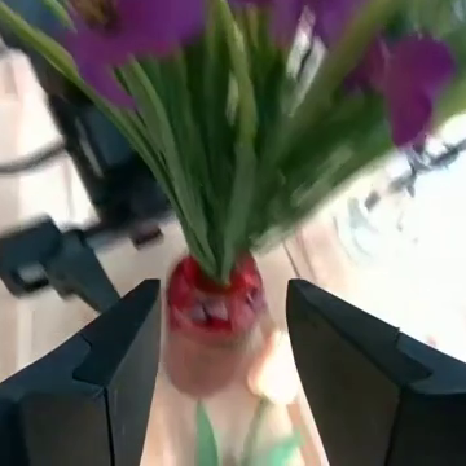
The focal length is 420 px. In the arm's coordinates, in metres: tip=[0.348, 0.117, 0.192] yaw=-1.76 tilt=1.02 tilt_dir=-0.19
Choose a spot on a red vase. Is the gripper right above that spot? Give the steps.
Red vase: at (215, 311)
Where the gripper would land: (207, 451)
Offset right in the image ≈ -0.001 m
Offset up in the image ≈ 0.036 m
Image right, in the arm's axes = (cos(yaw), sin(yaw)) = (cos(-1.76), sin(-1.76)) = (-0.188, -0.982)
Image up, in the arm's axes = (-sin(yaw), cos(yaw)) = (0.982, -0.188)
Move = offset right × image right + offset up × image up = -0.001 × (-0.188, -0.982) + 0.036 × (0.982, -0.188) = (0.036, -0.006) m
Target = tip + move = (0.348, 0.117) + (0.036, -0.006) = (0.384, 0.111) m
Length of the move = √(0.036² + (-0.006)²) = 0.036 m
Lined up (within 0.02 m)? 0.036 ≥ 0.02, so no
